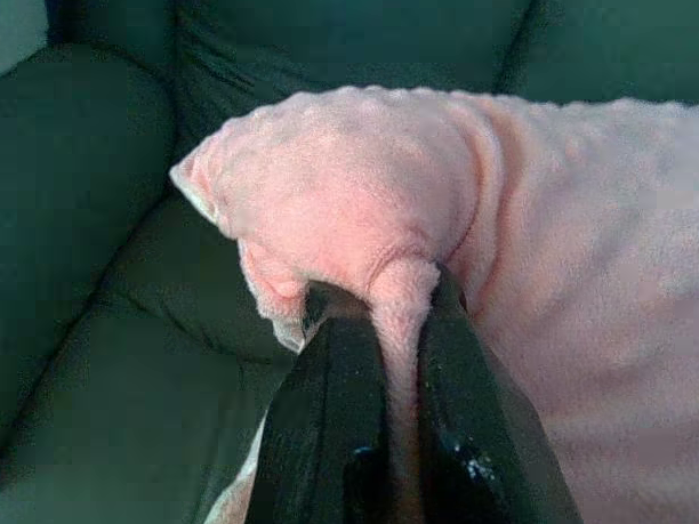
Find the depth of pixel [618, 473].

0.086 m

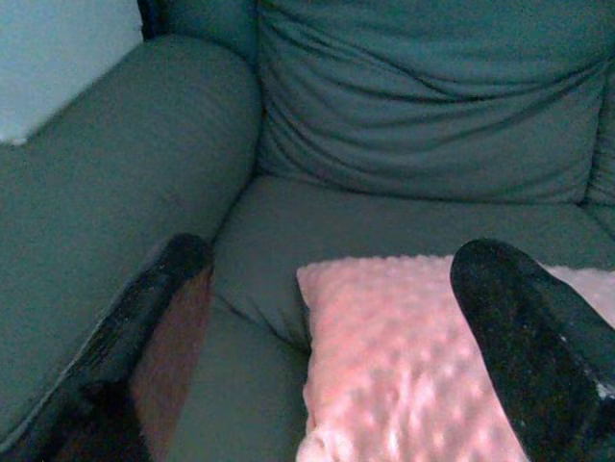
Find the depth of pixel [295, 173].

0.588 m

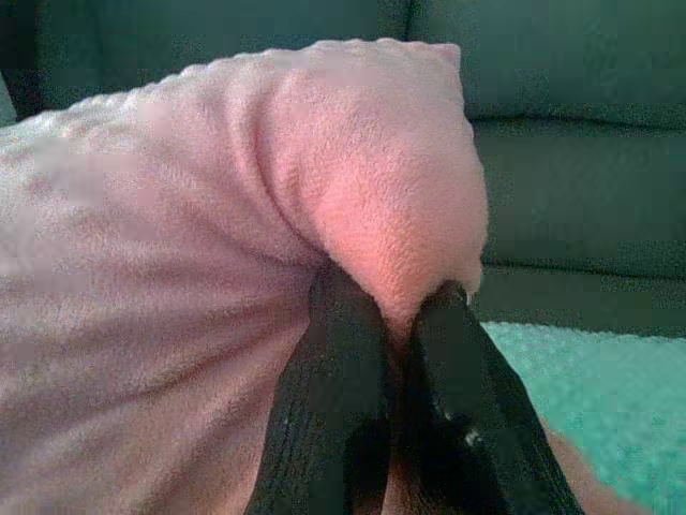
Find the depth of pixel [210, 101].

0.106 m

